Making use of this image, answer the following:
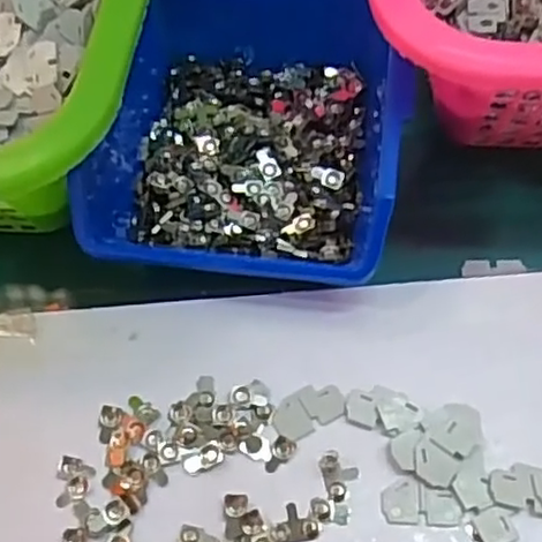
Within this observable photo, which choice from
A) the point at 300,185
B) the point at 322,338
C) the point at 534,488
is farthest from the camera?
the point at 300,185

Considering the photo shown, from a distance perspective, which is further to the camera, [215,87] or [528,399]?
[215,87]

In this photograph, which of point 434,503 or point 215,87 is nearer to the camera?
point 434,503

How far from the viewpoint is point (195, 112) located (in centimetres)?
35.0

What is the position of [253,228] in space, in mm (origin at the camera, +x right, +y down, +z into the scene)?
(-8, -18, 321)

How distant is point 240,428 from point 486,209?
6.44 inches

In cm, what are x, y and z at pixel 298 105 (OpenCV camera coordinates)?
(1.2, -7.5, 35.2)

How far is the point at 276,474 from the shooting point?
0.269 metres

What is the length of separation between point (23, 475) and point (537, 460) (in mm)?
183

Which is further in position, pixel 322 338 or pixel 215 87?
pixel 215 87

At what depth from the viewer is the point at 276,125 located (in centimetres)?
34.8

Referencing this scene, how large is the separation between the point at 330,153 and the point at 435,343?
9.7cm

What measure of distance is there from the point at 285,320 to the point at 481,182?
12.3 cm

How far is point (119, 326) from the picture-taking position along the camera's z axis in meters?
0.300

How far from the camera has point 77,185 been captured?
0.287 meters

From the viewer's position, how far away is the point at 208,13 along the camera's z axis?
36.6 cm

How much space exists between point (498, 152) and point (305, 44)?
4.08 inches

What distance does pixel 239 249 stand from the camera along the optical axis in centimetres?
31.7

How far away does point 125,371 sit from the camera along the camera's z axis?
29.1cm

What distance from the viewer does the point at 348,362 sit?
0.288 meters

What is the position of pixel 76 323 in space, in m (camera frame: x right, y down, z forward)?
(-0.077, 0.021, 0.300)

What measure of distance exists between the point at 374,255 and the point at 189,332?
7.7 centimetres

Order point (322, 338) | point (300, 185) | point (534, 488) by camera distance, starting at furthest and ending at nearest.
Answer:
point (300, 185) > point (322, 338) > point (534, 488)
